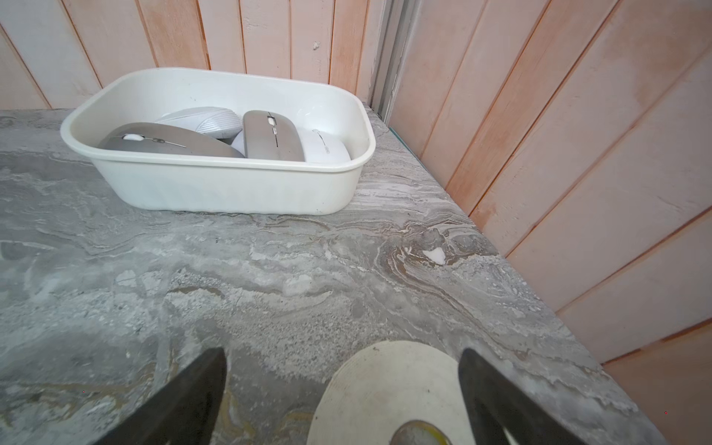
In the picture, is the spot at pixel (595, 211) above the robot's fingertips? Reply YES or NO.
YES
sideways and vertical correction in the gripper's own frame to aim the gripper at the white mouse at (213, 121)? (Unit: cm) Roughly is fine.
Left: 14 centimeters, up: 6 centimeters
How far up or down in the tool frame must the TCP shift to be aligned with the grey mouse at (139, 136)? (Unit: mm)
Up: 54 millimeters
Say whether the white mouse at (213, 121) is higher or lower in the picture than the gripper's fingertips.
Higher
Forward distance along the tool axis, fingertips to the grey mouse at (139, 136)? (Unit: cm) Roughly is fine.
14 centimeters
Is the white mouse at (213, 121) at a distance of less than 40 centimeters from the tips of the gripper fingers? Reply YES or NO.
YES
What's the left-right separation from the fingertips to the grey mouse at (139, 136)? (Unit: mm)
Left: 166 millimeters
